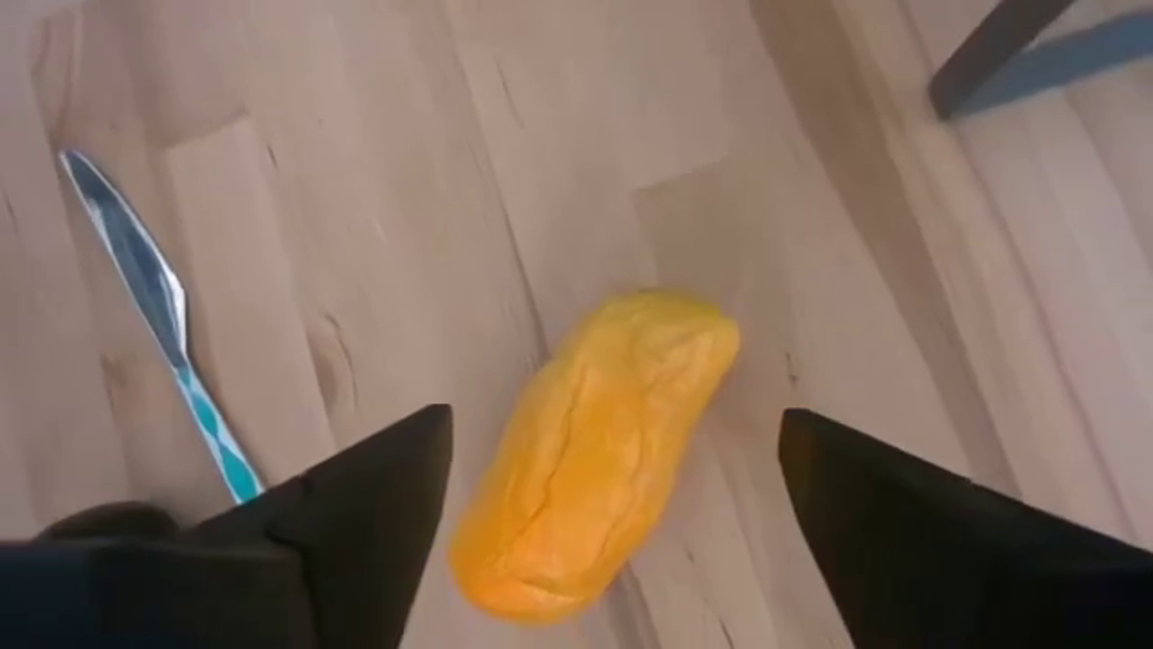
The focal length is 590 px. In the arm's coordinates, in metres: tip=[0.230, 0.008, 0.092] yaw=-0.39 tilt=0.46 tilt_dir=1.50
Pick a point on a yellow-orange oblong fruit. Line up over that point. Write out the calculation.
Yellow-orange oblong fruit: pixel (584, 449)
Spot straight below the gripper: (640, 406)
Gap right in the image ≈ -0.016 m
Gap up in the image ≈ -0.013 m
Image right, in the arm's axes = (cos(yaw), sin(yaw)) = (cos(-0.39), sin(-0.39)) = (0.925, -0.380)
Image up, in the arm's axes = (-sin(yaw), cos(yaw)) = (0.380, 0.925)
Move = gap right × image right + gap up × image up = -0.016 × (0.925, -0.380) + (-0.013) × (0.380, 0.925) = (-0.020, -0.006) m
Goal = tip + move = (0.230, 0.008) + (-0.020, -0.006) = (0.210, 0.002) m
Distance to move = √((-0.020)² + (-0.006)²) = 0.021 m
Lined up before the move (within 0.02 m)? 0.021 ≥ 0.02, so no
